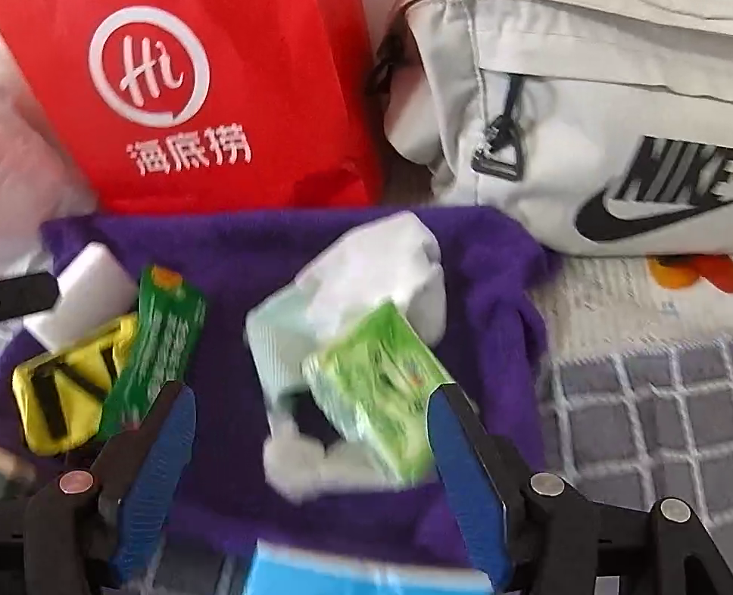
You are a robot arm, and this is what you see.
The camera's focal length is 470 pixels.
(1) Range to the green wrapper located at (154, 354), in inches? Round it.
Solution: 10 inches
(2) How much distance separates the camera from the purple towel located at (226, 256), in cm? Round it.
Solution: 33 centimetres
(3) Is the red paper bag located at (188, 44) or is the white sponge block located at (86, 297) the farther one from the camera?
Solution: the white sponge block
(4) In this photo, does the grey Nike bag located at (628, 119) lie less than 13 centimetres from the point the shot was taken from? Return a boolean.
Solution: false
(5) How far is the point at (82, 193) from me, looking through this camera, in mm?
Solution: 351 millimetres
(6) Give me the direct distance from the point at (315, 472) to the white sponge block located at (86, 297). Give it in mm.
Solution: 200 millimetres
